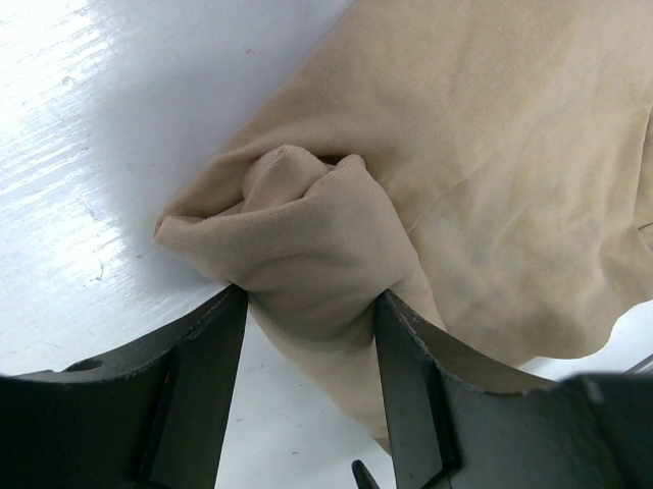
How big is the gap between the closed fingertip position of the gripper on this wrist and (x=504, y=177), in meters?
0.097

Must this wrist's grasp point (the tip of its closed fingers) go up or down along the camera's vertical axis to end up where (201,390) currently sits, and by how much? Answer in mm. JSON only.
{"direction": "down", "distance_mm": 18}

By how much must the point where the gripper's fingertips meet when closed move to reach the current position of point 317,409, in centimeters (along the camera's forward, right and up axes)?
(6.6, 0.2, -7.0)

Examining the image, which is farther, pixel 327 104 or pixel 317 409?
pixel 317 409

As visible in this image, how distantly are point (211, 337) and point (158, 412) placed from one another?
0.107ft

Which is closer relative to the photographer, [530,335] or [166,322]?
[166,322]

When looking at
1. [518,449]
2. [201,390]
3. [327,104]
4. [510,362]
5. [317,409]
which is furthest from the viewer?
[510,362]

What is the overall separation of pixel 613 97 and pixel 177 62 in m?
0.179

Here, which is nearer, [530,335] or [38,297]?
[38,297]

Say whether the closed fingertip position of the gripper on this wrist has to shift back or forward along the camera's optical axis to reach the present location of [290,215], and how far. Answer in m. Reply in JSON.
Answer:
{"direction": "back", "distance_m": 0.030}

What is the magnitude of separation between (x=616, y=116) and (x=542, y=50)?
0.223ft

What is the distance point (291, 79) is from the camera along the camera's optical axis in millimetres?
126

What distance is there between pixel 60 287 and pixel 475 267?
174 millimetres

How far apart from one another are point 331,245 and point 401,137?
4.6cm

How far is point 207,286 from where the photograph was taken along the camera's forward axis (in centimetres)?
15.4

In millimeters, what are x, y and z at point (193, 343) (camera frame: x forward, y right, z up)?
(91, -30, -22)

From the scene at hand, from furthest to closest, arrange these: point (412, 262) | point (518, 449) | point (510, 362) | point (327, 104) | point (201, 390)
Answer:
1. point (510, 362)
2. point (412, 262)
3. point (327, 104)
4. point (201, 390)
5. point (518, 449)

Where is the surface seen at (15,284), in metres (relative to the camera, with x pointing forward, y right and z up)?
(0.129, -0.101, -0.012)

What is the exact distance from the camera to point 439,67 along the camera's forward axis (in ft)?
0.431

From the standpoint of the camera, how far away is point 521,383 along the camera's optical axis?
0.064 meters

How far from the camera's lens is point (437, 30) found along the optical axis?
0.127m

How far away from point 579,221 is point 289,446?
0.195 m

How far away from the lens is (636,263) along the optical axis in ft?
0.729

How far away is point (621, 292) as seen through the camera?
230 millimetres

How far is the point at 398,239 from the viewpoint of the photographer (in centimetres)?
14.2

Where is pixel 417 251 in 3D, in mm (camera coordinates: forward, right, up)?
(171, 40, -2)

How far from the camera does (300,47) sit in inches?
4.88
